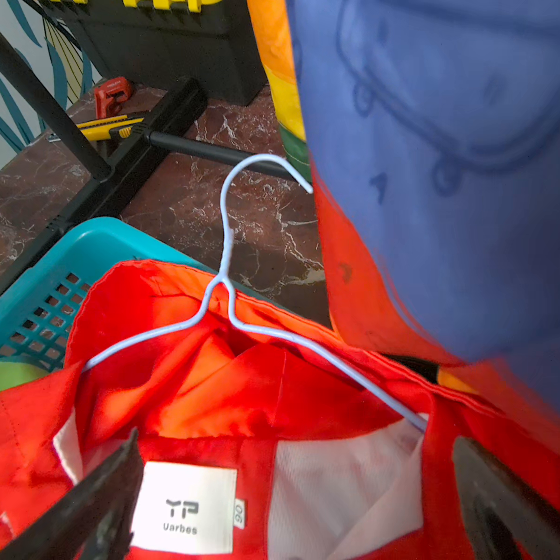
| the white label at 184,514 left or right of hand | left |
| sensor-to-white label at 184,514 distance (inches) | 5.4 |
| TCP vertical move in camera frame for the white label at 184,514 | down |
